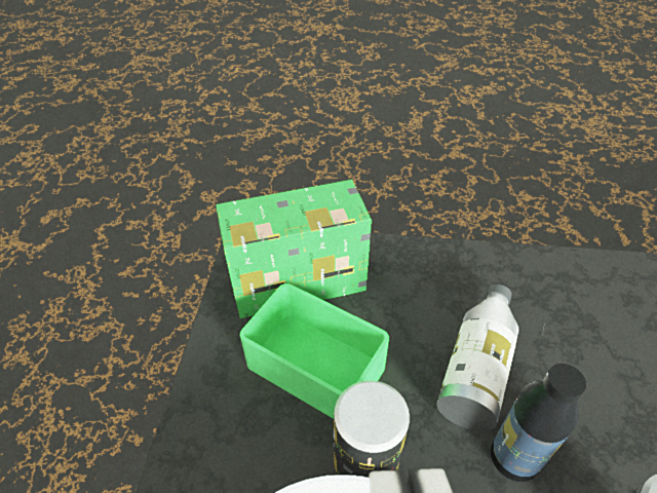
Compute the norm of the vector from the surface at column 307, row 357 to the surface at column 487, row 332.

~0.212 meters

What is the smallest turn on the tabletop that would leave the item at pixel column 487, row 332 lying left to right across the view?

~66°

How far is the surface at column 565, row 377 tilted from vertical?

~90°

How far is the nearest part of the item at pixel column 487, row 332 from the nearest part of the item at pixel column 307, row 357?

~0.069 meters

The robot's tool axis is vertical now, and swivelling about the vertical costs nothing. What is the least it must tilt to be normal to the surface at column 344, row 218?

~1°

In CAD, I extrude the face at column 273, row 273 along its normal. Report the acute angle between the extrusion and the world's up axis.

~90°

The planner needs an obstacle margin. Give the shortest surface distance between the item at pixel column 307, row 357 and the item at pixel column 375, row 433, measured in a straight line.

~0.014 meters

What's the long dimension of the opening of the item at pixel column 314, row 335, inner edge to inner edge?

~0.138 meters

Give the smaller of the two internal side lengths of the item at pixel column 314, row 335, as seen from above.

~0.084 meters

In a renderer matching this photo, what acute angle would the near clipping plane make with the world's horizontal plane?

~43°

